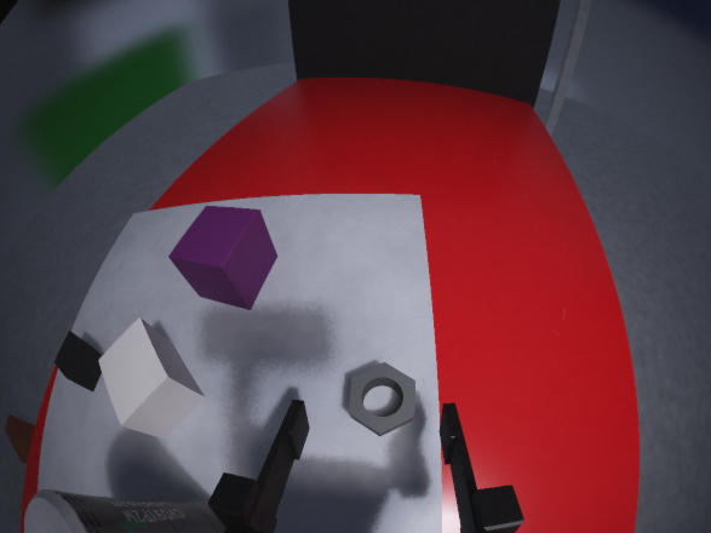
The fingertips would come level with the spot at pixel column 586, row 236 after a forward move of 0.179 m.
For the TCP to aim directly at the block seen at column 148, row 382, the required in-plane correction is 0.139 m to the left and 0.012 m up.
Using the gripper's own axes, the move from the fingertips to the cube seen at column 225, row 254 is 0.102 m to the left, 0.075 m up and 0.057 m forward.
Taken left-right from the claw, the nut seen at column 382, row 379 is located 0.003 m to the right.
